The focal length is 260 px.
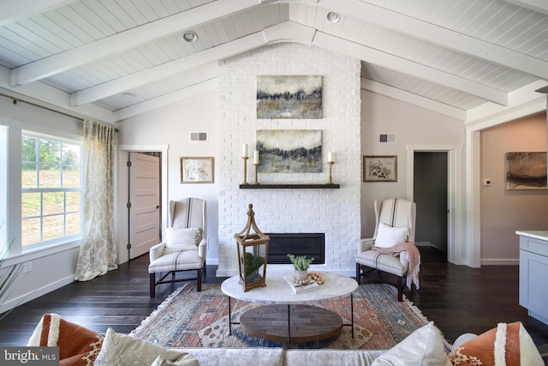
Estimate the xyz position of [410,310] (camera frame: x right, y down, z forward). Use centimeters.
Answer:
(143, 134, 273)

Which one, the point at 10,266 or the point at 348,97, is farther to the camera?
the point at 348,97

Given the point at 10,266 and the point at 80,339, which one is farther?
the point at 10,266

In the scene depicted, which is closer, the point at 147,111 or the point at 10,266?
the point at 10,266

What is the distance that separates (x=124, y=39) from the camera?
9.10ft

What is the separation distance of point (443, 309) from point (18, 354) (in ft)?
11.1

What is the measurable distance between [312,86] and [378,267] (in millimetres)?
2691

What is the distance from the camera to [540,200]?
4.21 metres

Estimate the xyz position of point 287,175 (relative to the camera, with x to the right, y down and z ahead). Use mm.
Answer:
(200, -116, 3922)

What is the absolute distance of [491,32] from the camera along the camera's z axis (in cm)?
258

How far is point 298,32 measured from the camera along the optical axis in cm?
370

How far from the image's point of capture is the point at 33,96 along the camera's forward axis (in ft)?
10.00

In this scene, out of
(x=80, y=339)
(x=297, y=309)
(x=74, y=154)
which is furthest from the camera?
(x=74, y=154)

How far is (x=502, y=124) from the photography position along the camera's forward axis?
4.00 m

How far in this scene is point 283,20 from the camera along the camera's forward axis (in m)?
3.62

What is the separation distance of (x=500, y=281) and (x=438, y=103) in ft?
9.03

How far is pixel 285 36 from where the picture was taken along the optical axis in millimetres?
3730

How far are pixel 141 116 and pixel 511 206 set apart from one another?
631cm

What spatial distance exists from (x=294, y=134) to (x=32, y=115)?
3298 millimetres

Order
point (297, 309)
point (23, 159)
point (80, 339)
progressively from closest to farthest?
point (80, 339)
point (297, 309)
point (23, 159)

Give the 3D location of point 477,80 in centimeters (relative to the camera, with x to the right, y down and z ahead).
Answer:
(263, -133, 337)

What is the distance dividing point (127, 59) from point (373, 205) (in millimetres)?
4114

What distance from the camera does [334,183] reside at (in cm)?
390
